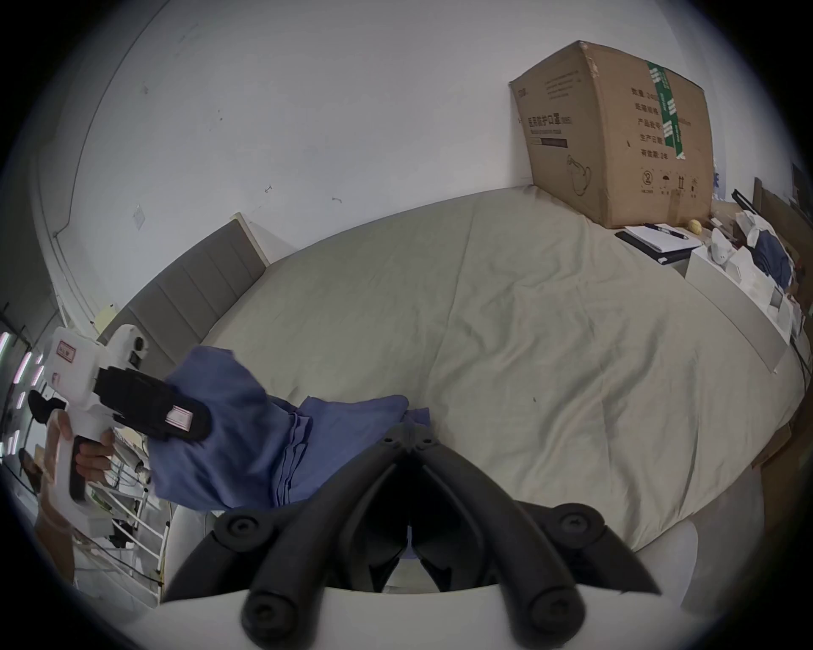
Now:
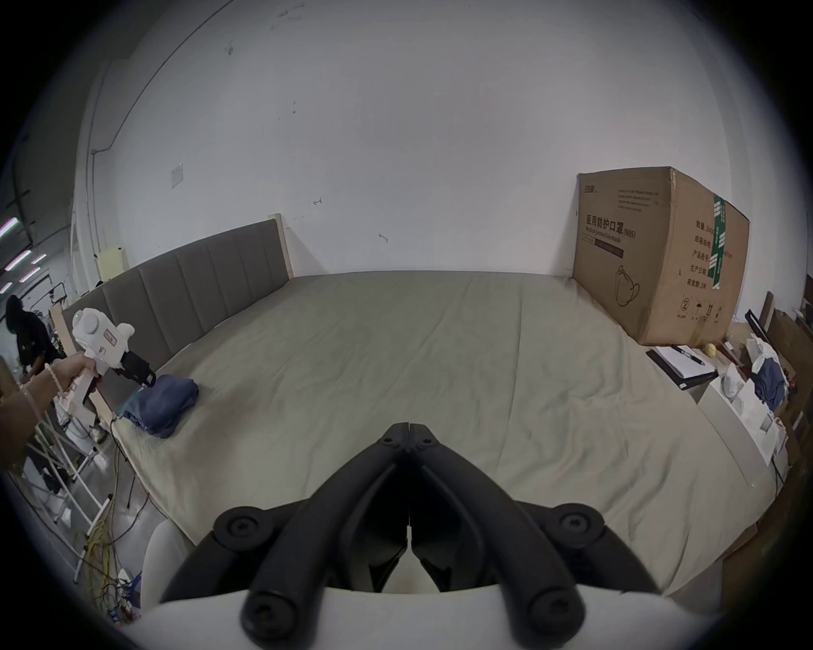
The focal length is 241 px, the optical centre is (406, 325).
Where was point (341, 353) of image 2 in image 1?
[304, 309]
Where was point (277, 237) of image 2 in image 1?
[243, 234]
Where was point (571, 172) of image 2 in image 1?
[500, 82]
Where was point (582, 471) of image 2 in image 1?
[534, 359]
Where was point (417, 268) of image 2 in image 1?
[377, 218]
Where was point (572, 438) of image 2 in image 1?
[519, 326]
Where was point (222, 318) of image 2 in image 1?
[214, 321]
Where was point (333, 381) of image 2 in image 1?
[297, 333]
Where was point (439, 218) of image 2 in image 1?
[382, 165]
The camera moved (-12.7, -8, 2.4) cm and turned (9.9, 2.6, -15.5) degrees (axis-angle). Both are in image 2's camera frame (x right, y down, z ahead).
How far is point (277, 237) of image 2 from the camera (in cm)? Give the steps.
In image 1: (243, 234)
Lens distortion: too large to triangulate
Depth ≈ 112.3 cm
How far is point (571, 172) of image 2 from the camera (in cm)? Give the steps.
In image 1: (500, 82)
Lens distortion: too large to triangulate
Depth ≈ 75.4 cm
